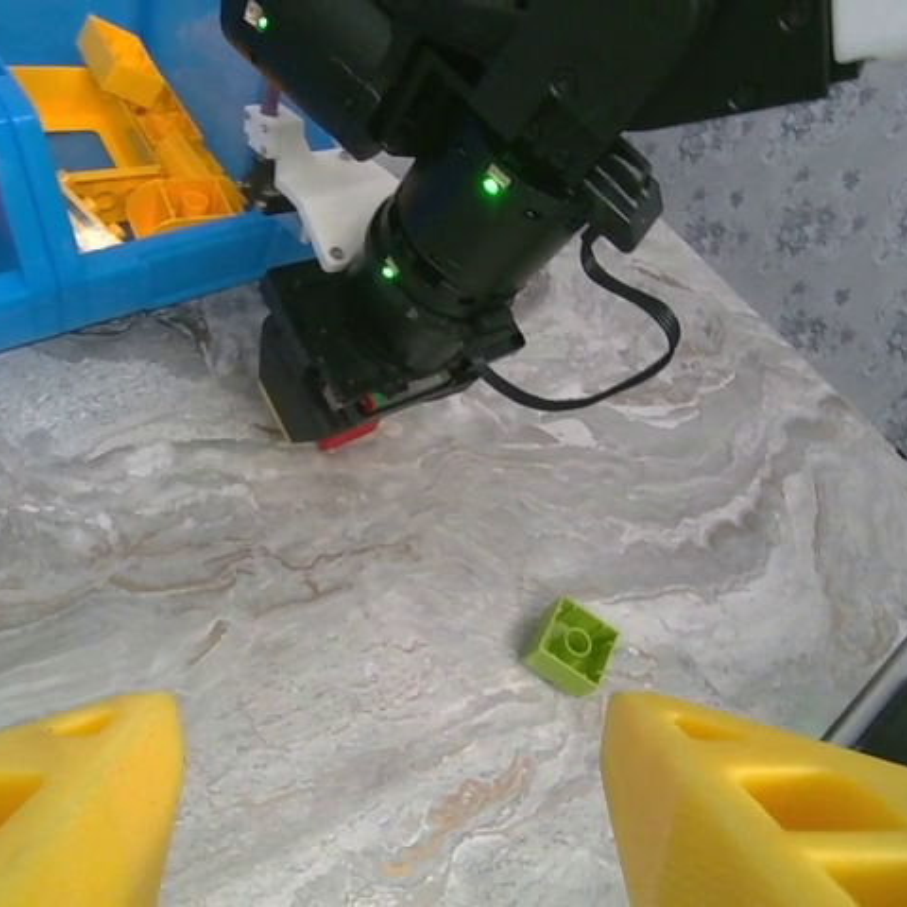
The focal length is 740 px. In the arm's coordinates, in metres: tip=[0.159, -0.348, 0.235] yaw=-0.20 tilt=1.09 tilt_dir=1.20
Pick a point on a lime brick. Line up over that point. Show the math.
Lime brick: pixel (573, 645)
Going straight down, the gripper lands at: (209, 893)
Offset right in the picture ~ 0.151 m
Offset up in the picture ~ 0.102 m
Picture right, in the arm's axes = (cos(yaw), sin(yaw)) = (cos(-0.20), sin(-0.20)) = (0.980, -0.199)
Picture up, in the arm's axes = (-sin(yaw), cos(yaw)) = (0.199, 0.980)
Move = offset right * picture right + offset up * picture up = 0.151 * (0.980, -0.199) + 0.102 * (0.199, 0.980) = (0.168, 0.070) m
Target = tip + move = (0.159, -0.348) + (0.168, 0.070) = (0.327, -0.278) m
Distance to move = sqrt(0.168**2 + 0.070**2) = 0.182 m
Lined up to begin with (within 0.02 m)? 0.182 >= 0.02, so no
